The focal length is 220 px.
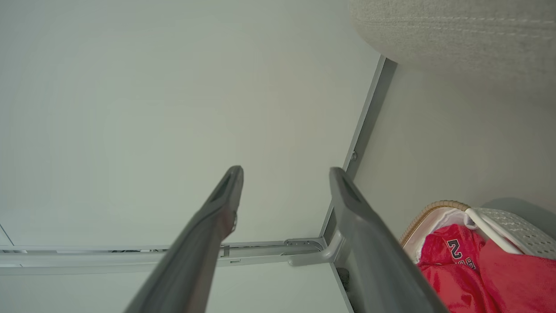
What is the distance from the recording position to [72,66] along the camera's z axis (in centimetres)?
49.7

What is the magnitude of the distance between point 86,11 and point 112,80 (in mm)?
151

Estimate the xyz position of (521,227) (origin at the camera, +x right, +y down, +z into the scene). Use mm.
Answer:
(340, 99, 286)

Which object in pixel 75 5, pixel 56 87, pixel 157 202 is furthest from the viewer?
pixel 157 202

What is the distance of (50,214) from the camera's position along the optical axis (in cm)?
68.2

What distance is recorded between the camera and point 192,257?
0.066 m

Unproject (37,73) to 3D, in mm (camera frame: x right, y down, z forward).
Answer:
(-575, -200, 487)

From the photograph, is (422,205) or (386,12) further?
(422,205)

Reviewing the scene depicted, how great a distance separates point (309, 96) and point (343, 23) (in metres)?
0.205

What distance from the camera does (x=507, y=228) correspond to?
0.274 meters

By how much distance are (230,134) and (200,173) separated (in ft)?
0.565

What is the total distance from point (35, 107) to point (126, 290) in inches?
23.07

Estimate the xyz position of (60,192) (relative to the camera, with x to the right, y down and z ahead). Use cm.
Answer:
(-67.5, 11.3, 65.2)

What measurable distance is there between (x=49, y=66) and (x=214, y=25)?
403mm

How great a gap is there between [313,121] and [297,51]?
8.40 inches

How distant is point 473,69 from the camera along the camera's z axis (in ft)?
0.571

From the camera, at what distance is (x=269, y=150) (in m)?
0.714

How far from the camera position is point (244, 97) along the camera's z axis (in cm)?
61.8

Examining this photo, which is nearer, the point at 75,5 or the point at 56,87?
the point at 75,5

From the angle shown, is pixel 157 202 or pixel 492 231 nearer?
pixel 492 231

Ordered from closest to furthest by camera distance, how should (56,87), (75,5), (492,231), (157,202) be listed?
1. (492,231)
2. (75,5)
3. (56,87)
4. (157,202)

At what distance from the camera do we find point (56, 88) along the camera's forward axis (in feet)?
1.678

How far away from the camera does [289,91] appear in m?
0.629
